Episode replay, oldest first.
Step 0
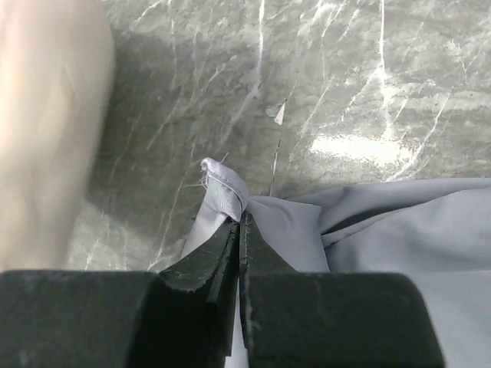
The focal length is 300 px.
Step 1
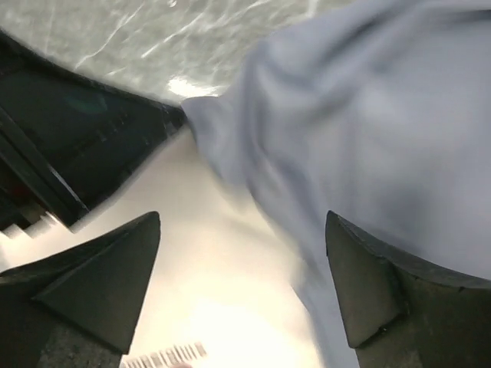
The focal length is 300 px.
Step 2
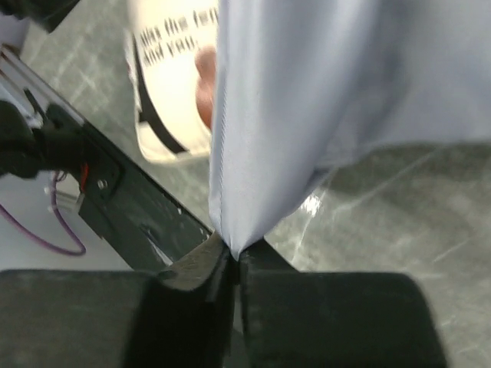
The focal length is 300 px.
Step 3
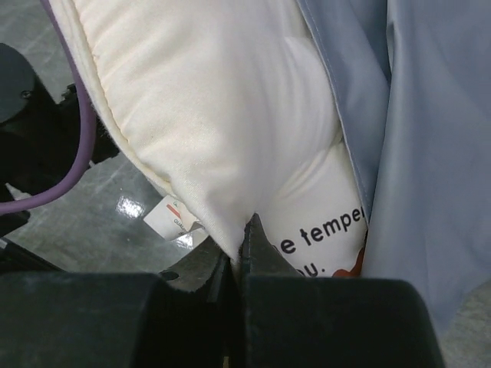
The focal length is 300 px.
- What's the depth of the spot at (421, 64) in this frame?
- about 23.7 cm
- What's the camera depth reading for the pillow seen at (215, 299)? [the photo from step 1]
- about 25.6 cm
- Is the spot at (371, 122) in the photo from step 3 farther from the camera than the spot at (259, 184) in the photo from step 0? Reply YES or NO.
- NO
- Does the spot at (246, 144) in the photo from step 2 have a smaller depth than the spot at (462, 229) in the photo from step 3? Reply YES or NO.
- YES
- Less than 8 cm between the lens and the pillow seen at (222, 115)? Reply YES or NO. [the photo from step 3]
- NO
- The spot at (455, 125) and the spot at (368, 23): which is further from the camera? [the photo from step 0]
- the spot at (368, 23)
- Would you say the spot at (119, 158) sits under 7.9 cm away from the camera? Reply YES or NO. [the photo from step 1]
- NO
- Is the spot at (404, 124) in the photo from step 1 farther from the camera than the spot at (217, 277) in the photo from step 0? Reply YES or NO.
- YES
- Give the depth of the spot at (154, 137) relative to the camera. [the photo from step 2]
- about 28.1 cm
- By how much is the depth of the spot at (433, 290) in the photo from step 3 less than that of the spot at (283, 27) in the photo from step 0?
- 3.6 cm
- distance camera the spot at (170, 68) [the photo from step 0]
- about 35.8 cm
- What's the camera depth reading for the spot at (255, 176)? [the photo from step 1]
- about 24.8 cm
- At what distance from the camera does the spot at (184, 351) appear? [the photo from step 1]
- about 26.4 cm
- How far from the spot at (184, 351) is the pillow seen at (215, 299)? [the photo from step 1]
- about 5.7 cm
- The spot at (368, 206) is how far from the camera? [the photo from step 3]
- about 19.9 cm
